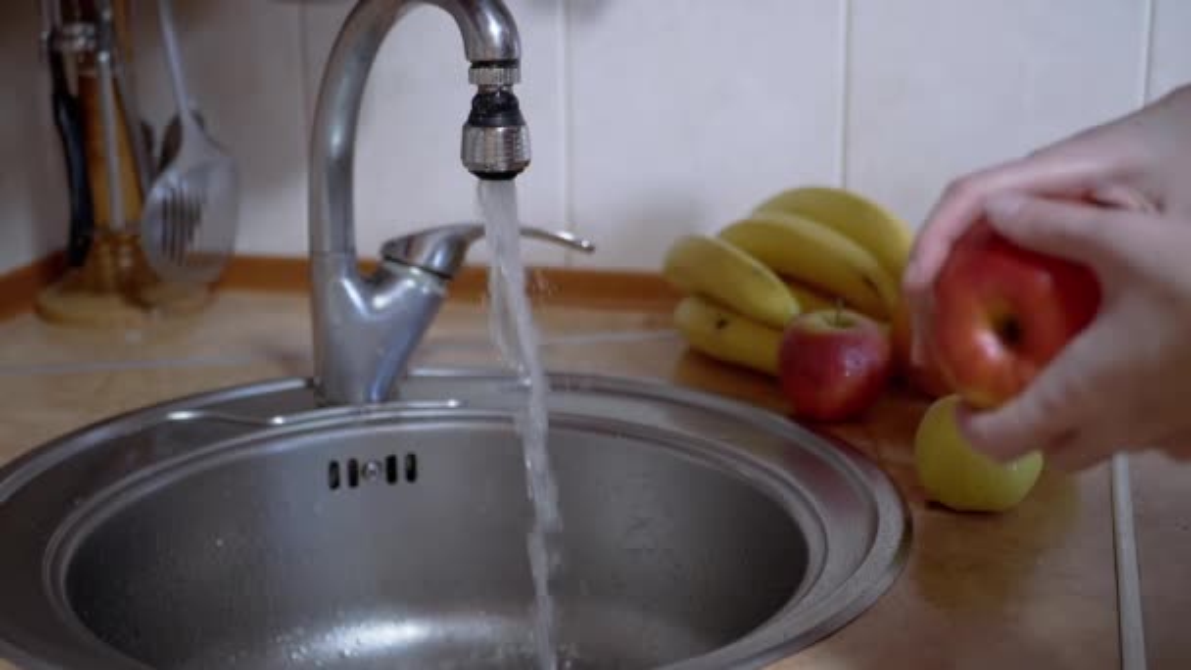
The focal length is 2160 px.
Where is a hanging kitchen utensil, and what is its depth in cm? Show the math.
Pixel: (71, 153)
Endpoints: (47, 10), (81, 265)
Size in the image = sqrt((81 - 47)**2 + (265 - 10)**2) = 257 px
Real size ~ 16.9 cm
Distance from the camera = focal length * real size / size in the image = 2160 * 16.9 / 257 = 142.0 cm
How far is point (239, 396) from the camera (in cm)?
133.4
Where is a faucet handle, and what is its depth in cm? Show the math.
Pixel: (457, 245)
Endpoints: (381, 251), (590, 241)
Size in the image = sqrt((590 - 381)**2 + (251 - 241)**2) = 209 px
Real size ~ 12.7 cm
Distance from the camera = focal length * real size / size in the image = 2160 * 12.7 / 209 = 131.3 cm
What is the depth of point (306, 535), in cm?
129.7
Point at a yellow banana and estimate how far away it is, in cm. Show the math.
Pixel: (817, 259)
Endpoints: (731, 224), (898, 298)
Size in the image = sqrt((898 - 731)**2 + (298 - 224)**2) = 183 px
Real size ~ 11.3 cm
Distance from the camera = focal length * real size / size in the image = 2160 * 11.3 / 183 = 133.4 cm
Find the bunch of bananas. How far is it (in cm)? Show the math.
Pixel: (786, 271)
Endpoints: (674, 312), (907, 228)
Size in the image = sqrt((907 - 674)**2 + (312 - 228)**2) = 248 px
Real size ~ 15.4 cm
Distance from the camera = focal length * real size / size in the image = 2160 * 15.4 / 248 = 134.1 cm
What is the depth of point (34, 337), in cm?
144.8
